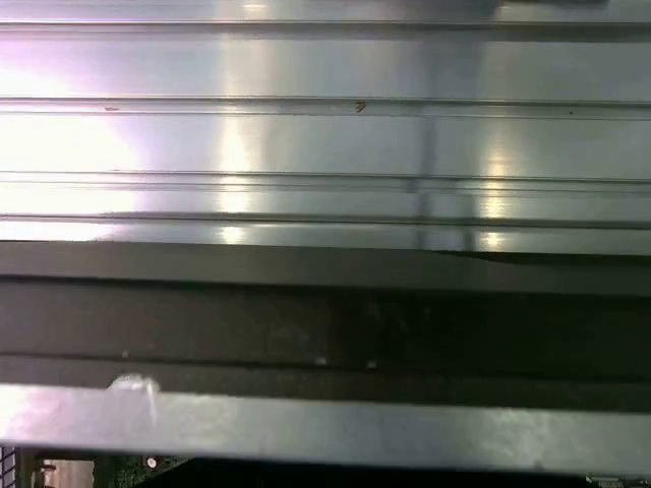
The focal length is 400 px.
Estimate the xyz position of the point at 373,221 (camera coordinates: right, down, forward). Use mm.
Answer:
(27, -16, 220)

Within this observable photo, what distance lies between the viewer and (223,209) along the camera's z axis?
219mm

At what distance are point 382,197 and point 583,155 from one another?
4.22 inches

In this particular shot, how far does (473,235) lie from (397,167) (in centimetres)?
5.6

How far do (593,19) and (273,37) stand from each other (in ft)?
0.54

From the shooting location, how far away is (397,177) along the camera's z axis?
21.6 cm

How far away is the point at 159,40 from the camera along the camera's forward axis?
0.21m

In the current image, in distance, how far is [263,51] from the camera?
0.21 m

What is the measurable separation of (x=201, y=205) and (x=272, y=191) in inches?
1.53

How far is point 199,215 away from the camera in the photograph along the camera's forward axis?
0.719ft

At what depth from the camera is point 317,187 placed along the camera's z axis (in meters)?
0.22

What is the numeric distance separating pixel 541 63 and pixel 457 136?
2.22 inches

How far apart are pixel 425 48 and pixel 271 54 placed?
81 mm

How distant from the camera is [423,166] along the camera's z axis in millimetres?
215

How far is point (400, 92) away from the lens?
0.21 m

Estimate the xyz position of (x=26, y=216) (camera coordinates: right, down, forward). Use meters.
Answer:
(-0.163, -0.019, 0.219)

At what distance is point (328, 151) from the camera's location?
21.6 centimetres

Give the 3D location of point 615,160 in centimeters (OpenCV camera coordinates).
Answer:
(15.3, -4.7, 20.9)
